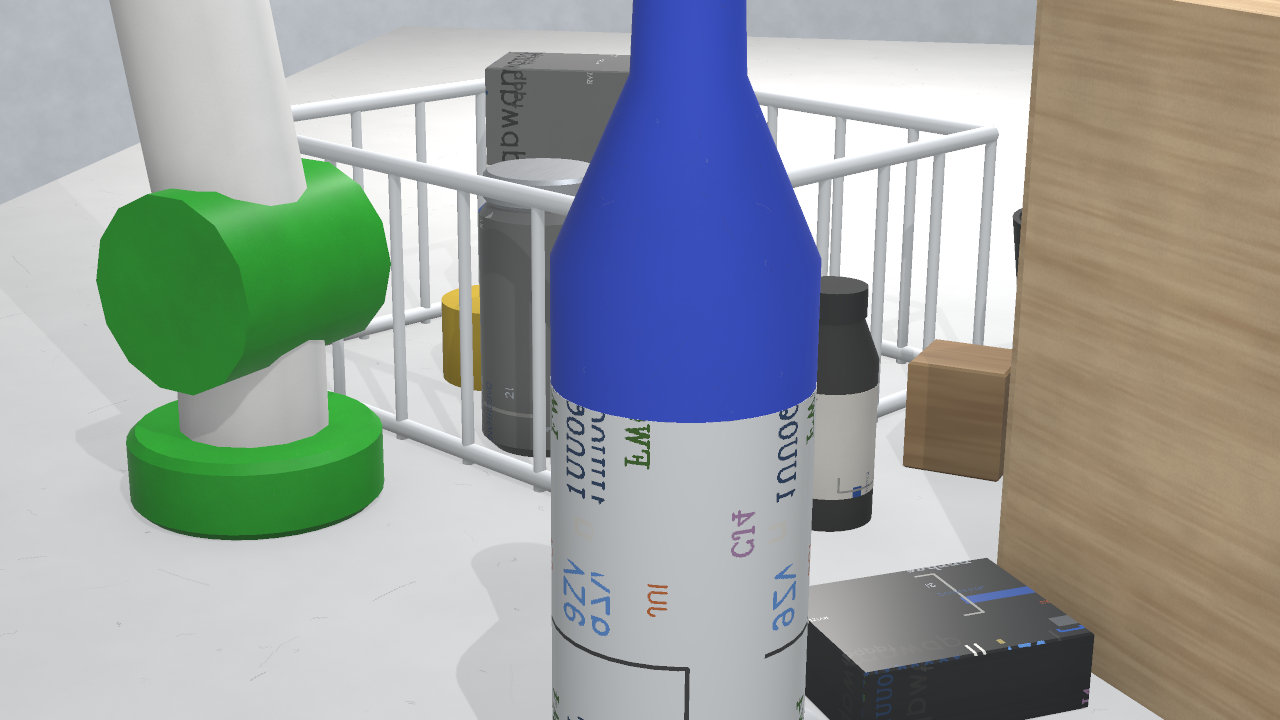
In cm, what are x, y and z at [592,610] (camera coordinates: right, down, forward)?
(-1.3, 7.0, 52.2)

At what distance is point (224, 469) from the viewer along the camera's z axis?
0.787m

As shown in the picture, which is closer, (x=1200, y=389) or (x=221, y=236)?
(x=1200, y=389)

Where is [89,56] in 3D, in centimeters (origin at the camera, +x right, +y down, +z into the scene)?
(-95.5, -52.6, 323.0)

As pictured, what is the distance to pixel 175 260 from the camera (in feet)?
2.533

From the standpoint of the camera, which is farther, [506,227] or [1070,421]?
[506,227]

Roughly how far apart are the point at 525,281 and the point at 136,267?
0.179 metres

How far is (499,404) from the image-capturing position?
89.2 cm

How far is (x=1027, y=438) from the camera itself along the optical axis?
70.5cm

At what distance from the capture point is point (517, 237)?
0.861 metres

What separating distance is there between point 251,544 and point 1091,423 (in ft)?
1.166

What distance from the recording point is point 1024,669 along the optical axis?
644mm

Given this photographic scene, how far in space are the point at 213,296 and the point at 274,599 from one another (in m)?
0.127

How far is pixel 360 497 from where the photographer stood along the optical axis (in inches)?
32.33

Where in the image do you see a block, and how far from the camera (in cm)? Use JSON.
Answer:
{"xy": [958, 410], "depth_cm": 86.9}

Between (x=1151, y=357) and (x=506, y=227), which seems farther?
(x=506, y=227)

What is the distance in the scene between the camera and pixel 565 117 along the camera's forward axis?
1008mm

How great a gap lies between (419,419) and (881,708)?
1.269 feet
